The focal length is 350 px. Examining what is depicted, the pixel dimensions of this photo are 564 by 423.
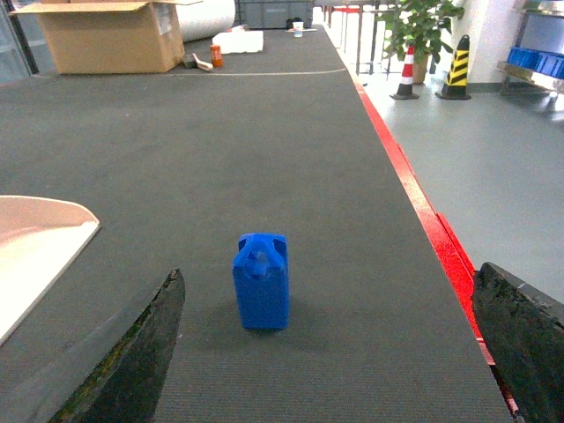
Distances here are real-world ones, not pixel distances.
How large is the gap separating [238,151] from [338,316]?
0.474 metres

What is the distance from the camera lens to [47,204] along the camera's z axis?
1.573 ft

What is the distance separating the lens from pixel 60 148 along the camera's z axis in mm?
760

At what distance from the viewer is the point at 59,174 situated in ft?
2.127

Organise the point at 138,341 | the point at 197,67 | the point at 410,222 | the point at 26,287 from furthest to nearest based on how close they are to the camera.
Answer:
the point at 197,67, the point at 410,222, the point at 26,287, the point at 138,341

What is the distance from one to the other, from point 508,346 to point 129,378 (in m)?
0.084

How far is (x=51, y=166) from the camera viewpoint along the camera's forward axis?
0.680 m

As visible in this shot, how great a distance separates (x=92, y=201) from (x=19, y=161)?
284 mm

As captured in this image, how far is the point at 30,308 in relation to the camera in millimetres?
364

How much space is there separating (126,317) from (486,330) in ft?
0.289

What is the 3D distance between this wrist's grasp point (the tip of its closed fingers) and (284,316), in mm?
236

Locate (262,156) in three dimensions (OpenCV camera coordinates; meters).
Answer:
(-0.054, -0.124, 0.704)

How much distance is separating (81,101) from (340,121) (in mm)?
796

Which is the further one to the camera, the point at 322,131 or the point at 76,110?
the point at 76,110

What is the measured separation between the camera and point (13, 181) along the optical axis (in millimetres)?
631

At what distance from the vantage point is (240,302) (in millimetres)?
318

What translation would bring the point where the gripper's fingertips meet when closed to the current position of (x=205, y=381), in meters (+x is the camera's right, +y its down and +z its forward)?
(-0.079, 0.114, 0.194)

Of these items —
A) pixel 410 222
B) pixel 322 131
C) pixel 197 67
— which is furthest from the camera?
pixel 197 67

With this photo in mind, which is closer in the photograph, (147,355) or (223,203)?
(147,355)

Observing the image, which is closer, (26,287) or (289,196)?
(26,287)

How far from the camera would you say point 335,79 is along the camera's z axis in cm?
119.8

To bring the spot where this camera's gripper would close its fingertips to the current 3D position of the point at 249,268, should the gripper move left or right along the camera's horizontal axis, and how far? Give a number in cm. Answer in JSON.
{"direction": "left", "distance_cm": 4.2}

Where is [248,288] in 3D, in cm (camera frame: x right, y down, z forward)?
(-3.6, 6.1, 30.6)

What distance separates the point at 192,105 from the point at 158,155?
0.354 m

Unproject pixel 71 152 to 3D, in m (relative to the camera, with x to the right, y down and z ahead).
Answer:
(-0.458, -0.139, 0.739)

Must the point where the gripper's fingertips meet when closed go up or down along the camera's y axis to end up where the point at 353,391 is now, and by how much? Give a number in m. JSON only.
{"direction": "down", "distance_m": 0.117}

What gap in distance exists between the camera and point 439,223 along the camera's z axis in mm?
461
